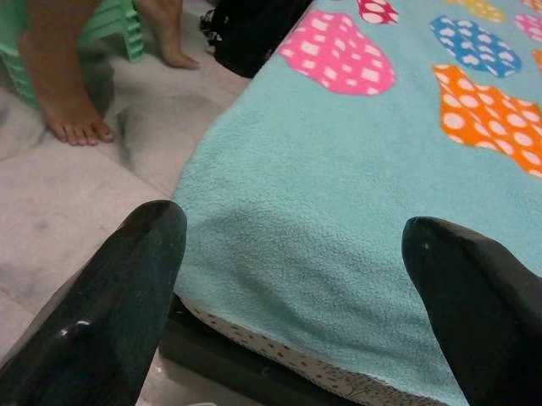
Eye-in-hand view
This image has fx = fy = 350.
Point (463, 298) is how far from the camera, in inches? Estimated at 2.9 inches.
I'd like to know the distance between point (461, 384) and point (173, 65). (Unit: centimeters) Roughly 96.3 centimeters.
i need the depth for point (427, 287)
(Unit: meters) It's 0.090 meters away.
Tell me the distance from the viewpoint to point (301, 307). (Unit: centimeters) Maybe 21.5 centimeters.
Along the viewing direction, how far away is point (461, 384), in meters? Estimated at 0.076 meters.
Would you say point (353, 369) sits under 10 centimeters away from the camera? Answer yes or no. No
